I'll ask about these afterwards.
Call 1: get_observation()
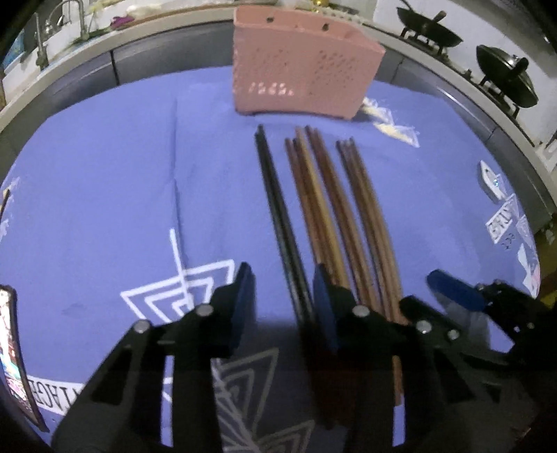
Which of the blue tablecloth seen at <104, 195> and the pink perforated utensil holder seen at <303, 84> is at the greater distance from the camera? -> the pink perforated utensil holder
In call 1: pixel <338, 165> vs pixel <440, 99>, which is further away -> pixel <440, 99>
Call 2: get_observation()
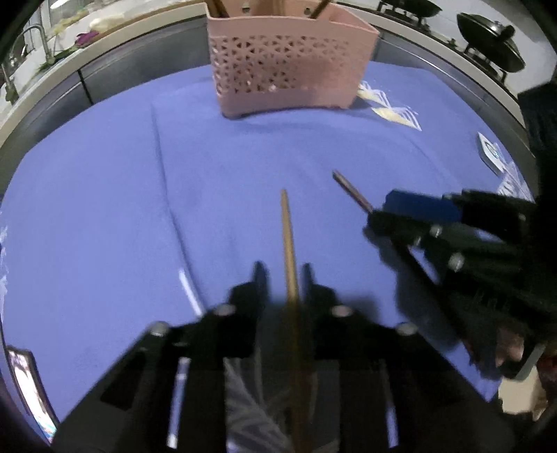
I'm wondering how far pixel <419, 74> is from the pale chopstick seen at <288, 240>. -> 0.573 meters
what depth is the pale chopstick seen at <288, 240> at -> 0.135 meters
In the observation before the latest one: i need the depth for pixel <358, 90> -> 0.203 meters
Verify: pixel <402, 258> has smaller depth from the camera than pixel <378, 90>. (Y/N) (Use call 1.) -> Y
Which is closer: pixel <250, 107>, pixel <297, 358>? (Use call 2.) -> pixel <297, 358>
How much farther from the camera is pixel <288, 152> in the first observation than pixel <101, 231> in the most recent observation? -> 0.064 meters
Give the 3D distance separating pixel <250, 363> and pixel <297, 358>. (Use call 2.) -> 0.027 meters
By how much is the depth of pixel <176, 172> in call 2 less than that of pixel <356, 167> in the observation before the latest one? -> 0.038 meters
